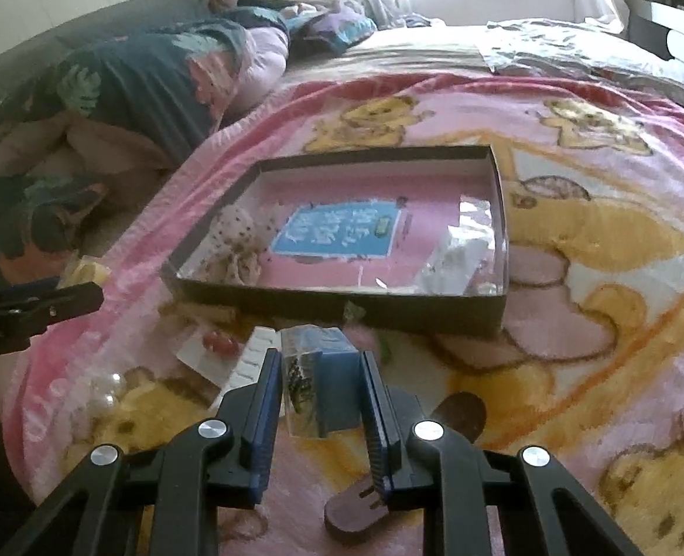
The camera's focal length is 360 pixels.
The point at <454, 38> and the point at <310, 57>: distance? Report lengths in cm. 54.4
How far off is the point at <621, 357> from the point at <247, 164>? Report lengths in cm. 55.0
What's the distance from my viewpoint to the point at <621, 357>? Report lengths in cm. 19.2
